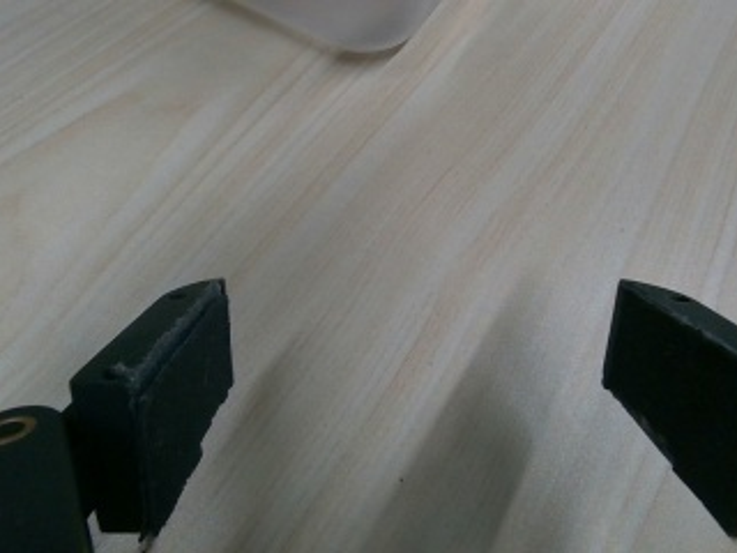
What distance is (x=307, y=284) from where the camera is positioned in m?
0.131

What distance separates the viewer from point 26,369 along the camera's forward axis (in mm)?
116

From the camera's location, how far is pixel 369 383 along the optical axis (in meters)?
0.121

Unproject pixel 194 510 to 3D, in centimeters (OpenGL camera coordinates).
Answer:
(-3.7, -5.0, -10.6)

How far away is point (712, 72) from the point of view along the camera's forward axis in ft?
0.594

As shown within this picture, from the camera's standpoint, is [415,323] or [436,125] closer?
[415,323]

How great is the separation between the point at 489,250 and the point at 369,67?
2.95 inches

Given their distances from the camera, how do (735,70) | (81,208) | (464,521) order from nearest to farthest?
(464,521) < (81,208) < (735,70)

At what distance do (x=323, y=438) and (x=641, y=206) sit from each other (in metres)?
0.117

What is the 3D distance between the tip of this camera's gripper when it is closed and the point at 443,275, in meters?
0.025

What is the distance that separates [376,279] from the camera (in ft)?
0.437

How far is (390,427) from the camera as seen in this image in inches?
4.61

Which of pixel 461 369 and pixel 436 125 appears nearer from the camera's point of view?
pixel 461 369

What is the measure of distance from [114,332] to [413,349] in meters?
0.073

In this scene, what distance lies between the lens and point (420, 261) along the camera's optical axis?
0.137 m

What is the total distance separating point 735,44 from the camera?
0.621 feet

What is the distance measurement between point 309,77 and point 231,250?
66mm

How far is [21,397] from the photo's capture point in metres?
0.113

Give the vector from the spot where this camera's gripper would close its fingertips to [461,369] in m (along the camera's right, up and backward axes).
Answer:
(0.012, -0.016, -0.011)

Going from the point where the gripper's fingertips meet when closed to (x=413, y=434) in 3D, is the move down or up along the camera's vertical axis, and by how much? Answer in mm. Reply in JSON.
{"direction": "down", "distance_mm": 29}

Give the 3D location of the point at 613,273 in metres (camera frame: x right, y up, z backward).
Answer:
(0.070, 0.001, -0.140)

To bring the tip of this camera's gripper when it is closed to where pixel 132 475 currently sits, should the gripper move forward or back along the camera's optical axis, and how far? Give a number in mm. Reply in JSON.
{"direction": "back", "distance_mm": 49}

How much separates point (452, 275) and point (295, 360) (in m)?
0.047

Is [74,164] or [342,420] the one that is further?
[74,164]

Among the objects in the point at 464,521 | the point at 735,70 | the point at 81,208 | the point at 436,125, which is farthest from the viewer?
the point at 735,70

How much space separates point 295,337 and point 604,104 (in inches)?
5.15

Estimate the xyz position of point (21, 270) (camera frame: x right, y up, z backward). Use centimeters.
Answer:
(-8.7, 0.1, -12.6)
